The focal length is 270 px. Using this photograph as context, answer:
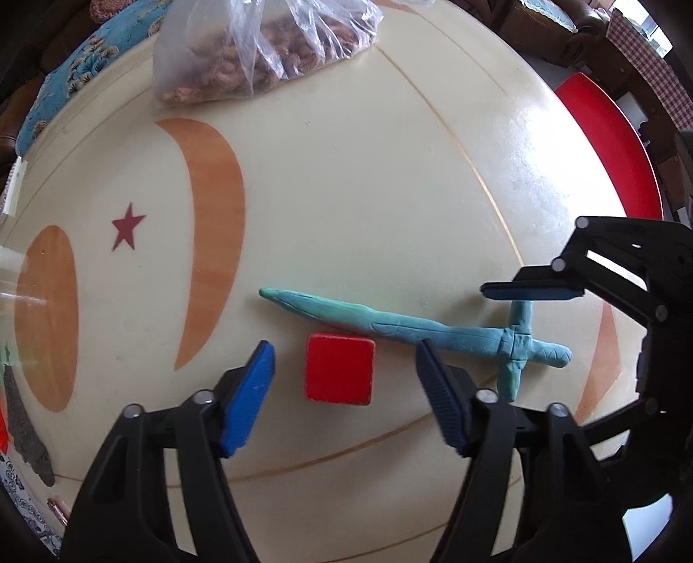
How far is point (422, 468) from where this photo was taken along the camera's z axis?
127mm

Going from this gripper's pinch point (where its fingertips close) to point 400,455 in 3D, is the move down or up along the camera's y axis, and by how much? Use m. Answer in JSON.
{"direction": "down", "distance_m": 0.068}

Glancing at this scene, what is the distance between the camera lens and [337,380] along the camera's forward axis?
105mm

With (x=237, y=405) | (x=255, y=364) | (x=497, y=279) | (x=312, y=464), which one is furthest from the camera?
(x=497, y=279)

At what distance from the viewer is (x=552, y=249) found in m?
0.153

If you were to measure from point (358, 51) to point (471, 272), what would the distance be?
204mm

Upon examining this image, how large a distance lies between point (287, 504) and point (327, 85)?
0.294 meters

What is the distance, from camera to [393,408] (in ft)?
0.436

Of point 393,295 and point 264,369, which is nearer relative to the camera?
point 264,369

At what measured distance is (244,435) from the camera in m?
0.072

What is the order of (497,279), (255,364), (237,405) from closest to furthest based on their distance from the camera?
(237,405)
(255,364)
(497,279)

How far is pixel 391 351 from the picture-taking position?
13.8 cm

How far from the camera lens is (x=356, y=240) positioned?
14.6 cm

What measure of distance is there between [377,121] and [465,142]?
2.58 inches

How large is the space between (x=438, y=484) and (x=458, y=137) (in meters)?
0.238

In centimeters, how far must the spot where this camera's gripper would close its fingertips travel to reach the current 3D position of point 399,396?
4.2

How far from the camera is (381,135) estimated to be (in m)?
0.158

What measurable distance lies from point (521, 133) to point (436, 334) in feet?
0.626

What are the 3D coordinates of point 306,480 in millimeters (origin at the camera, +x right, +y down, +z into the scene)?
(-24, 119, 124)

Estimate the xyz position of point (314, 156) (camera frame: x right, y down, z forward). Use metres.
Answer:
(-0.020, -0.076, 0.154)

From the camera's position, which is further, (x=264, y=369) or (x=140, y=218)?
(x=140, y=218)

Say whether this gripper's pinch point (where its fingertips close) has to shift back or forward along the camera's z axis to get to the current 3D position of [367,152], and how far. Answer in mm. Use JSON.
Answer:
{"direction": "forward", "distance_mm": 25}

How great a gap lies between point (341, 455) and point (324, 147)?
18.7cm

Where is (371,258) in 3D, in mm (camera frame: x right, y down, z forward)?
(14, -11, 145)

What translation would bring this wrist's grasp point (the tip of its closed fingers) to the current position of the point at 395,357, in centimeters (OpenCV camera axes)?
(2.6, 0.7, 0.7)

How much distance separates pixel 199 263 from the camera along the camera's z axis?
141 mm

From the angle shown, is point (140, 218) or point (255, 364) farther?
point (140, 218)
